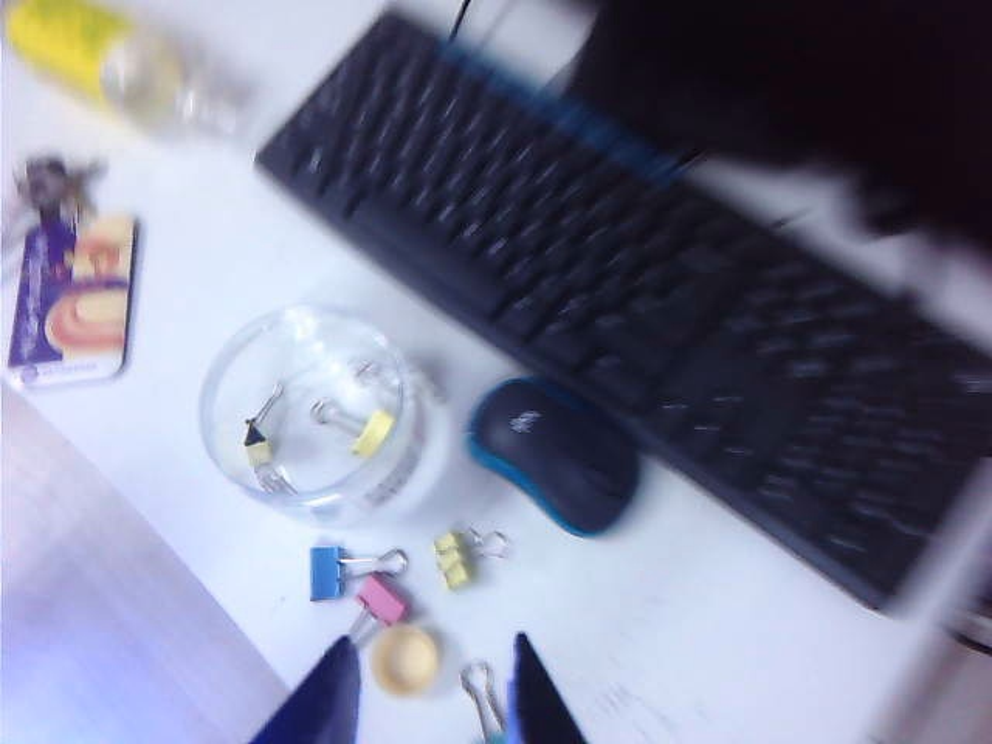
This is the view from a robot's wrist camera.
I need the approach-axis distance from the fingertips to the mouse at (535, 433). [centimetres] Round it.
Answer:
about 22 cm
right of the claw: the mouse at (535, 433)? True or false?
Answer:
true
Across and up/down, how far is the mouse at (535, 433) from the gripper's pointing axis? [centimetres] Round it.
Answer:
right: 2 cm / down: 13 cm
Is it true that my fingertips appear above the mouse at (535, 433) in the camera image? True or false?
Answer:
false
